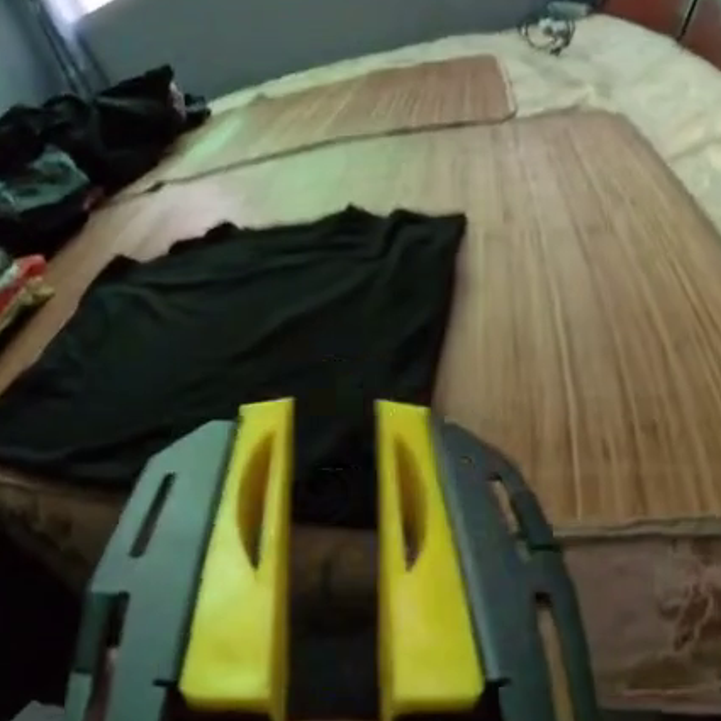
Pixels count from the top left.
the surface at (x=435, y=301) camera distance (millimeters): 429
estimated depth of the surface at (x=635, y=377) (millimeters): 313
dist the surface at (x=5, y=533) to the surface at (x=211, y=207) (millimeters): 612
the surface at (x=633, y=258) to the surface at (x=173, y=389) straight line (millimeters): 461
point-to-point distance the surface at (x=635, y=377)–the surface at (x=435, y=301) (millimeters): 186
